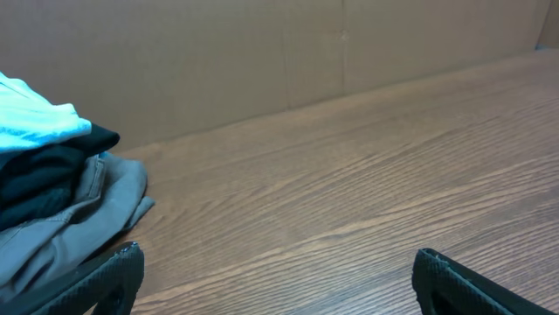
### What's the left-right separation from the fingertips to the fabric at pixel (45, 246)?
Around 23.6 centimeters left.

### would 6 centimeters of forward travel leave the gripper short of the fabric at pixel (45, 246)
(Y/N)
Y.

